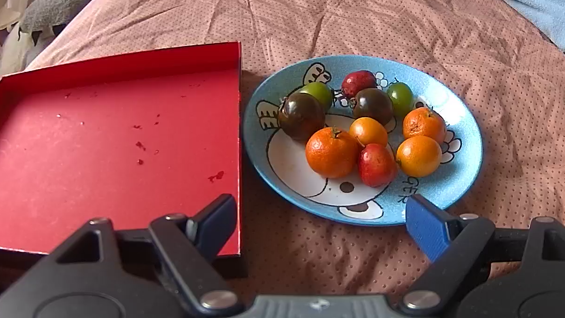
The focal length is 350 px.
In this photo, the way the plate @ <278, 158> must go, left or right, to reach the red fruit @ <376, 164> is right.
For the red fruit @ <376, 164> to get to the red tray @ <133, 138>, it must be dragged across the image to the left.
